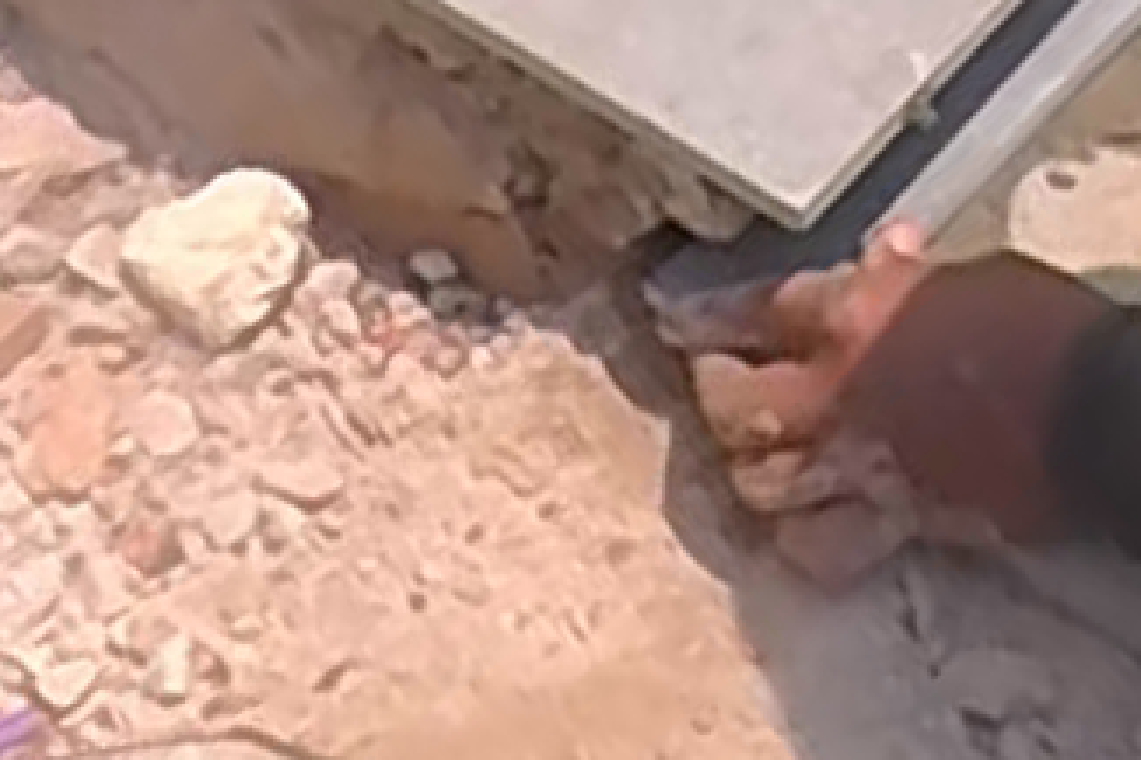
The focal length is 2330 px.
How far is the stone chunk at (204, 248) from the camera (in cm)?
84.0
